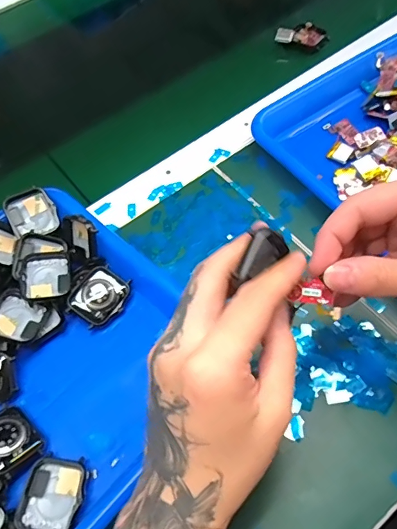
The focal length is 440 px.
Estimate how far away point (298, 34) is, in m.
0.521
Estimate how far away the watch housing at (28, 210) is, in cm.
38.2
